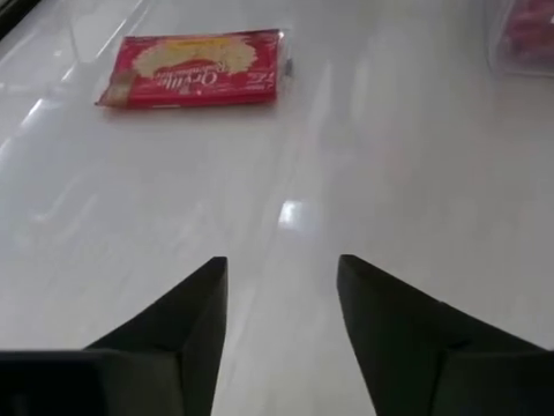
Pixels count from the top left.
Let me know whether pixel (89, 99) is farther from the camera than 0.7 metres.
nope
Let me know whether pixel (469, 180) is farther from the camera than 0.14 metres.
yep
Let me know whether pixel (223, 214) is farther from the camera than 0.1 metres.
yep
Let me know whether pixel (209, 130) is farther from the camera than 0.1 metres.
yep
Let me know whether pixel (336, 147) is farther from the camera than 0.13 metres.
yep
